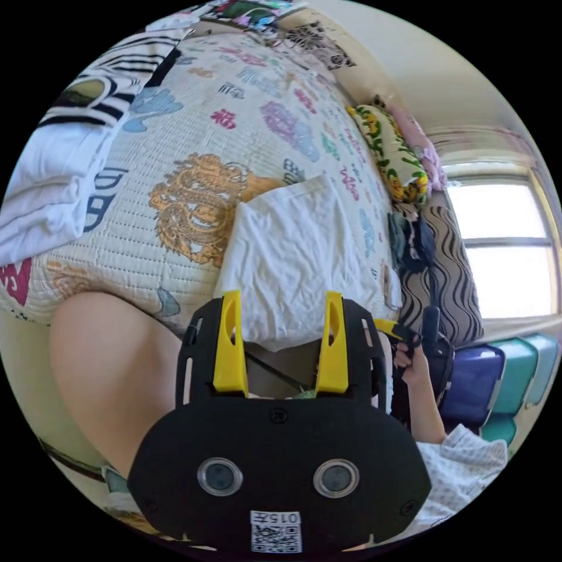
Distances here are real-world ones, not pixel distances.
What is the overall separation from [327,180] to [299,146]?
0.171 meters

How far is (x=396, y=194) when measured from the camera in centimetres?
128.9

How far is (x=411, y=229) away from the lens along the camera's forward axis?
0.985 metres

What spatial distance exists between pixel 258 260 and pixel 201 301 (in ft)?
0.362

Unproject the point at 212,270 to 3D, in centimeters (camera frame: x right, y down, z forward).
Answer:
(-10.3, -2.4, 22.4)

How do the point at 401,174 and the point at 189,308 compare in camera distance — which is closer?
the point at 189,308

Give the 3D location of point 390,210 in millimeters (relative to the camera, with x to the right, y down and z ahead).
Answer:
(977, -699, 1222)

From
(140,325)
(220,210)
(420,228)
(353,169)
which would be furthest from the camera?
(420,228)

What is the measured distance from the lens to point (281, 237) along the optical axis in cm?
29.4

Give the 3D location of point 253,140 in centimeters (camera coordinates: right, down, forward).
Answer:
(-6.8, -33.0, 27.9)

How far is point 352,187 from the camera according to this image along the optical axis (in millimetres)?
593

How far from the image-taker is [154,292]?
173 millimetres

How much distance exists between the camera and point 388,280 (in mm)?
817

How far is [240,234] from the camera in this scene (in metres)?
0.244

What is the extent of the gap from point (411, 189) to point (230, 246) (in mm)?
1938

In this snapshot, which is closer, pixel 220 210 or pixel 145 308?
pixel 145 308

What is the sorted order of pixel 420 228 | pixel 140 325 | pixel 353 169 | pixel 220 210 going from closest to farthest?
pixel 140 325 → pixel 220 210 → pixel 353 169 → pixel 420 228

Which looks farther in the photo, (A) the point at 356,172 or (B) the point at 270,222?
(A) the point at 356,172

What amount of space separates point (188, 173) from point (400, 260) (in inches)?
53.46

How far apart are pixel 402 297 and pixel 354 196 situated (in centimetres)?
108.4

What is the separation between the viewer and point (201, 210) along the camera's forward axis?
8.43 inches

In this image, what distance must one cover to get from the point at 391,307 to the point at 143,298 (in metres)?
1.102

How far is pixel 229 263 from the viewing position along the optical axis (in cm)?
23.1
